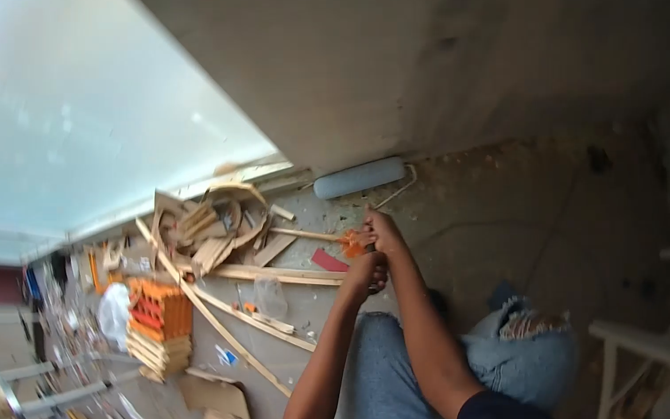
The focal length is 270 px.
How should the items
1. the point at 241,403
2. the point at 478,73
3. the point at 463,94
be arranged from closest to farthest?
the point at 478,73 < the point at 463,94 < the point at 241,403

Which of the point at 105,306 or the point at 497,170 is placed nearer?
the point at 497,170

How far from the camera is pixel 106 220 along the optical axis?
0.766 metres

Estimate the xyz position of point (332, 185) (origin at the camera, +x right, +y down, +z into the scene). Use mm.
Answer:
(-7, -62, 691)

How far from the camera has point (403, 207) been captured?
2.406ft

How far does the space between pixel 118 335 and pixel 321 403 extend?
949 mm

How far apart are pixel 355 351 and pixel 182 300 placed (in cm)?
58.0

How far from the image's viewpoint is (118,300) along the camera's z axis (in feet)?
2.480

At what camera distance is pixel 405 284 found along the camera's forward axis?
441 millimetres

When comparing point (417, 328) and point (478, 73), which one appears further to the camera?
point (417, 328)

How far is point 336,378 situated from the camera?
0.362 m

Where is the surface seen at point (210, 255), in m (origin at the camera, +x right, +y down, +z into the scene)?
(-0.359, 0.132, 0.716)

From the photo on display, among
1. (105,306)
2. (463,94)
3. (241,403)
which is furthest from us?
(105,306)

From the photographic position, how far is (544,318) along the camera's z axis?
0.245 meters

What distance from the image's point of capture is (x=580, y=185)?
0.601 meters

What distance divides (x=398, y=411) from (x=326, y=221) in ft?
1.682

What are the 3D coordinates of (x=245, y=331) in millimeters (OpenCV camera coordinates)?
(-268, 366, 727)

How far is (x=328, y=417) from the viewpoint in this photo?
1.083 feet

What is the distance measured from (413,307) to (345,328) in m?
0.117

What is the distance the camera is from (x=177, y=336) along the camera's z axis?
0.677m

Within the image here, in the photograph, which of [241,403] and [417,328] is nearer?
[417,328]

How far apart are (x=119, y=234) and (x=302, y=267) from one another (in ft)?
2.459

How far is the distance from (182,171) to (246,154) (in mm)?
201
